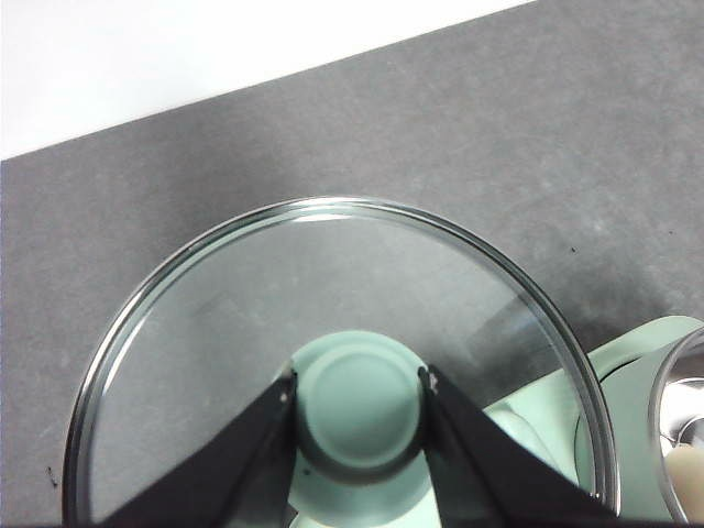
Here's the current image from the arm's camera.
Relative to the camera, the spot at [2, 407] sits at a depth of 36.3 cm.
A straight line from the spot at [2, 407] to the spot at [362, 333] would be 37.1 cm long.
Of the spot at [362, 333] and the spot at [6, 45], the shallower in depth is the spot at [362, 333].
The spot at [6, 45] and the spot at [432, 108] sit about 36.2 cm from each other.
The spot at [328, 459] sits 9.8 cm from the camera.
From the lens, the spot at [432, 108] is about 51.4 cm away.
